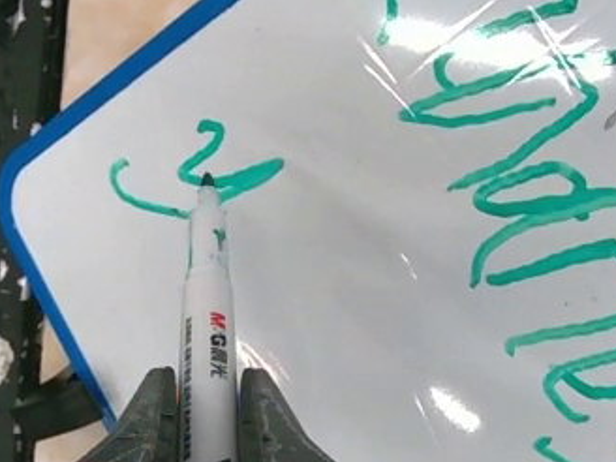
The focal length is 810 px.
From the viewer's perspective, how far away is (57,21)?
0.280m

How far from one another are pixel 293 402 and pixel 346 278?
3.9 centimetres

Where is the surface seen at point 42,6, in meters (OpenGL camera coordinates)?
(-0.092, 0.077, -0.276)

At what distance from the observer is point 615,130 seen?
171 millimetres

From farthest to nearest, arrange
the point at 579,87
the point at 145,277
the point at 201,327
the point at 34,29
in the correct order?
the point at 34,29
the point at 145,277
the point at 579,87
the point at 201,327

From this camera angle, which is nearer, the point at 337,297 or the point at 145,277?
the point at 337,297

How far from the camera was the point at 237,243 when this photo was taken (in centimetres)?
21.4

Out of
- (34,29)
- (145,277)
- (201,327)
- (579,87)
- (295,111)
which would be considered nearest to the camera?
(201,327)

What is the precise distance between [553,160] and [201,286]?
0.080m

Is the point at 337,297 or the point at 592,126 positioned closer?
the point at 592,126

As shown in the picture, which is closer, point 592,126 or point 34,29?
point 592,126

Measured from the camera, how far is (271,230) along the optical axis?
210mm

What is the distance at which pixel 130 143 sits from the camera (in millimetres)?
223

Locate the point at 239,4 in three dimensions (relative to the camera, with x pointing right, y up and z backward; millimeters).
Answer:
(-17, 55, -201)

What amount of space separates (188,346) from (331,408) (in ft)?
0.270

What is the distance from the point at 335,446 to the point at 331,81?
0.095m

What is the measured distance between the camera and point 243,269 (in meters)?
0.216

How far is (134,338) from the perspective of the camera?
0.237 meters

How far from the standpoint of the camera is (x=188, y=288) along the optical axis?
0.502 ft

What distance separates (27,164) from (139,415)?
152mm

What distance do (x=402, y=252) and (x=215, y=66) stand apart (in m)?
0.067

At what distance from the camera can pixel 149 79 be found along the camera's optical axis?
0.216m

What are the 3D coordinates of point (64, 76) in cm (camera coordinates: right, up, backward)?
(-8.5, 5.4, -27.9)
